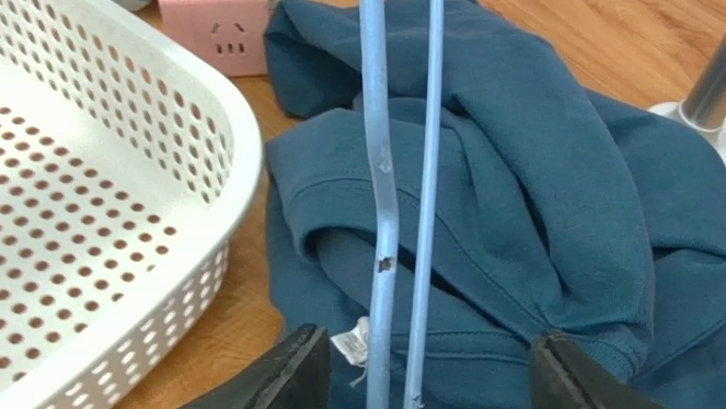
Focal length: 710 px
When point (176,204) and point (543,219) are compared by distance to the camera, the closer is point (543,219).
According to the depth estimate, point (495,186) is 260 mm from the camera.
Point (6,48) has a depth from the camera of 424 mm.
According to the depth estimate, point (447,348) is 243 mm from the camera.
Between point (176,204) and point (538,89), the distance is 196 mm.
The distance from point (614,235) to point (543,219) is 26 mm.
